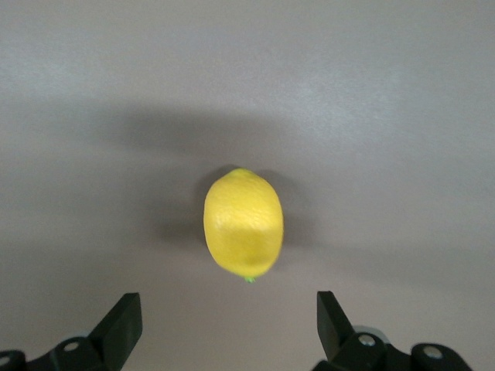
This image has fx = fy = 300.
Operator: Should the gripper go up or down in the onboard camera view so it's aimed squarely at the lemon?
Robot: up
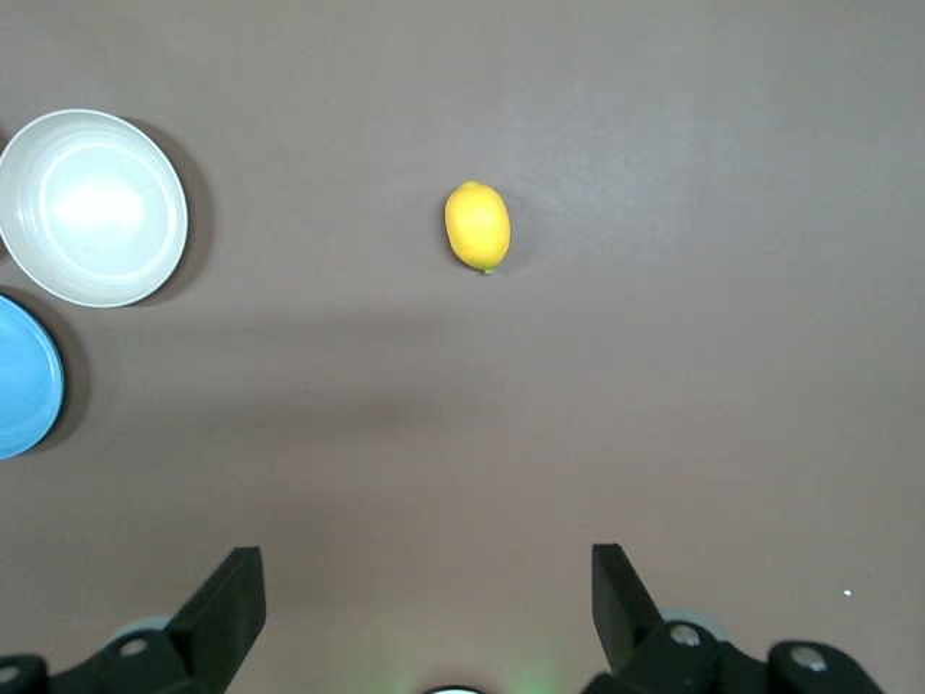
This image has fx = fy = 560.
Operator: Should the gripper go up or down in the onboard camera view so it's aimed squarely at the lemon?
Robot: up
